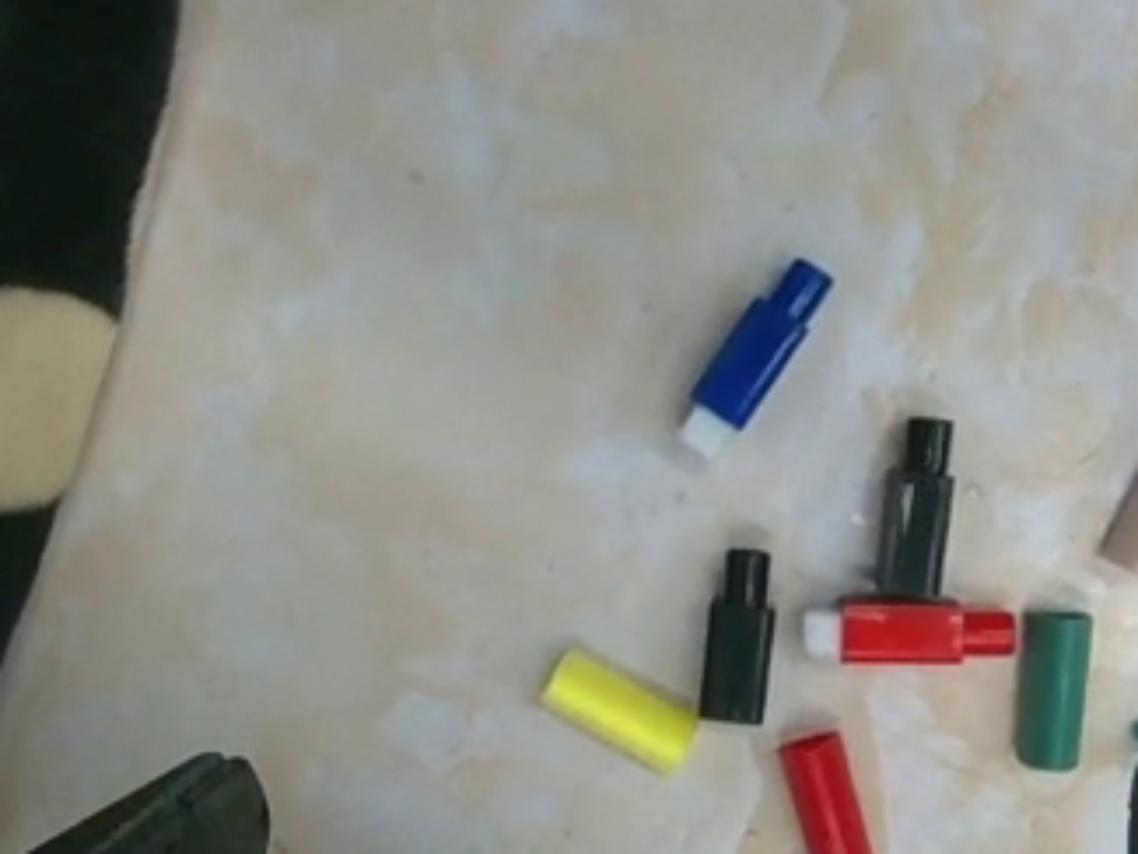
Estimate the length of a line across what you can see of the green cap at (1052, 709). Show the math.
Physical size ≈ 3.1 cm
Endpoints: (1049, 771), (1057, 610)
Size in the image = √((1057 − 1049)² + (771 − 610)²) = 161 px
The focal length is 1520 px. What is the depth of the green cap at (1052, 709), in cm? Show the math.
Distance = focal length × physical size / size in the image = 1520 × 3.1 / 161 = 29.3 cm
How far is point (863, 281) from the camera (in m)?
0.29
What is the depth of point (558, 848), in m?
0.31
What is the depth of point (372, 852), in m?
0.31
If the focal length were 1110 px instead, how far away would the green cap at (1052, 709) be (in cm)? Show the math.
Distance = focal length × physical size / size in the image = 1110 × 3.1 / 161 = 21.4 cm
